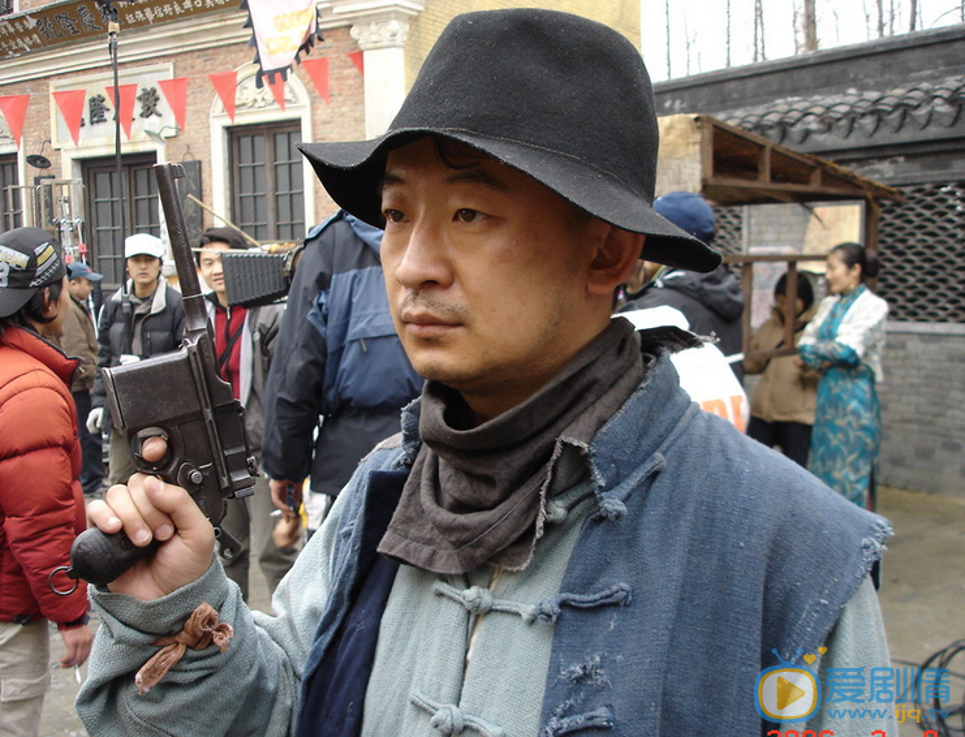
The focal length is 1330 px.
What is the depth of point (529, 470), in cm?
89.4
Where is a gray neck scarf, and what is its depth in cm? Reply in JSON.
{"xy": [504, 462], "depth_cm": 89.0}
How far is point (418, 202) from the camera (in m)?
0.899
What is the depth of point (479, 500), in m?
0.902
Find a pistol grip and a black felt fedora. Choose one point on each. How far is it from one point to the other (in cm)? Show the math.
Pistol grip: at (104, 556), depth: about 88.2 cm
Black felt fedora: at (530, 123), depth: about 87.0 cm
Gap across the image: about 40.1 cm
Depth gap = 88.2 - 87.0 = 1.2 cm
Total distance = sqrt(gap across the image^2 + depth gap^2) = sqrt(40.1^2 + 1.2^2) = 40.1 cm
